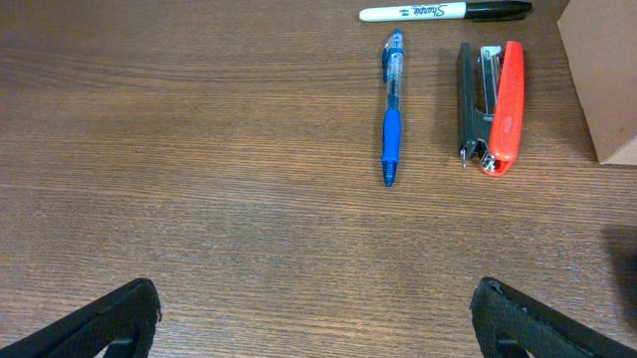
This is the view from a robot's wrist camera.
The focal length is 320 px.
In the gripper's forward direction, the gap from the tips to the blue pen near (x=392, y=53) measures 7.8 inches.
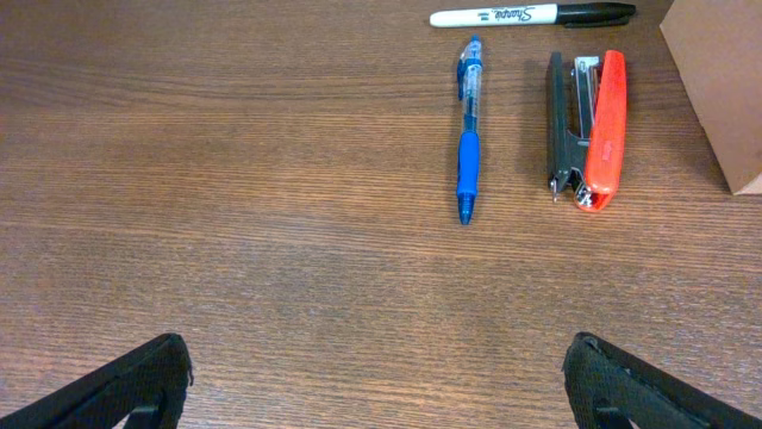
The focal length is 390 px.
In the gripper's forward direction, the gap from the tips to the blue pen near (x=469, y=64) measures 7.8 inches.
